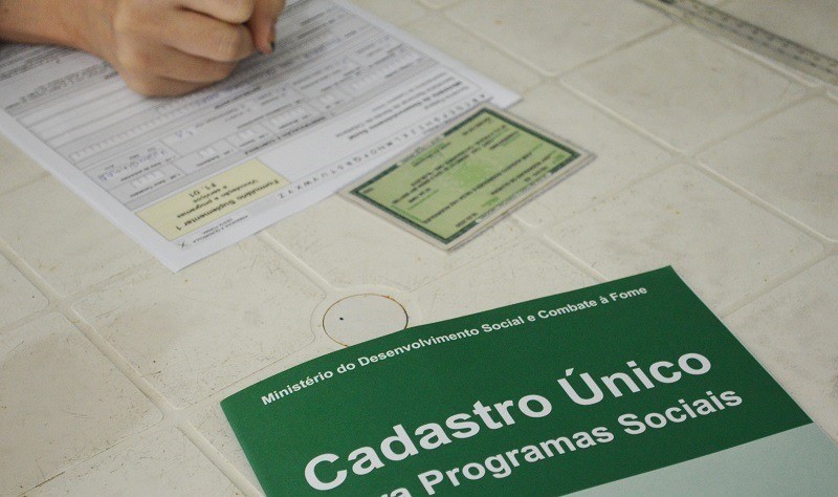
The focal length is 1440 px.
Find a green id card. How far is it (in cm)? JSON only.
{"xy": [468, 176], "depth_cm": 65.1}
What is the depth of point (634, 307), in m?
0.58
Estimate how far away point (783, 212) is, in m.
0.63
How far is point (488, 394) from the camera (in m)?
0.56
